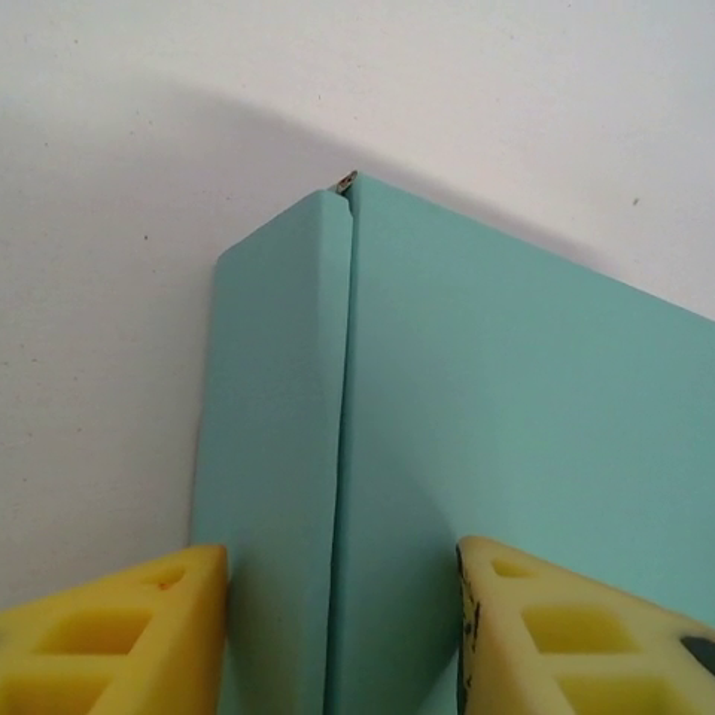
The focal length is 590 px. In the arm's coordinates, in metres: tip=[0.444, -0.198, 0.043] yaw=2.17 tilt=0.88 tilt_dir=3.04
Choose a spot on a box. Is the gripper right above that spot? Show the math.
Box: pixel (528, 404)
Going straight down, the gripper lands at: (340, 574)
Offset right in the picture: about 0.036 m
Offset up in the picture: about 0.029 m
Picture right, in the arm's axes = (cos(yaw), sin(yaw)) = (cos(2.17), sin(2.17)) = (-0.564, 0.826)
Picture up, in the arm's axes = (-sin(yaw), cos(yaw)) = (-0.826, -0.564)
Move = offset right * picture right + offset up * picture up = 0.036 * (-0.564, 0.826) + 0.029 * (-0.826, -0.564) = (-0.044, 0.013) m
New position = tip + move = (0.444, -0.198) + (-0.044, 0.013) = (0.400, -0.185) m
Length of the move = sqrt((-0.044)^2 + 0.013^2) = 0.046 m
Lined up (within 0.02 m)? 0.046 >= 0.02, so no
